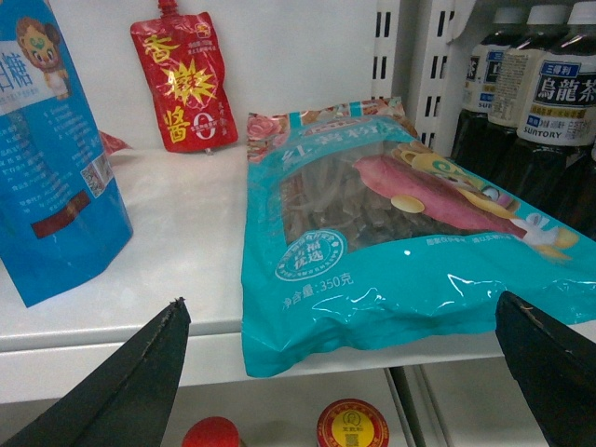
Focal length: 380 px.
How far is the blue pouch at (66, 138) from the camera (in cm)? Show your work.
True size ≈ 15.2 cm
Opposite edges: (66, 46), (66, 291)
Size in the image = 291 - 46 = 245 px
Depth = focal length × true size / size in the image = 380 × 15.2 / 245 = 23.6 cm
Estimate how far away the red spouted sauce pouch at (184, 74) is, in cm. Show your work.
True size ≈ 9.1 cm
Opposite edges: (148, 86), (223, 63)
Size in the image = √((223 - 148)² + (86 - 63)²) = 78 px
Depth = focal length × true size / size in the image = 380 × 9.1 / 78 = 44.3 cm
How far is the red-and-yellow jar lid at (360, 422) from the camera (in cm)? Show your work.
True size ≈ 6.5 cm
Opposite edges: (318, 422), (386, 422)
Size in the image = 386 - 318 = 68 px
Depth = focal length × true size / size in the image = 380 × 6.5 / 68 = 36.3 cm
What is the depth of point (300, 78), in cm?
46.6
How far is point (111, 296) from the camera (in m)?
0.232
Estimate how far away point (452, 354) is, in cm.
20.0
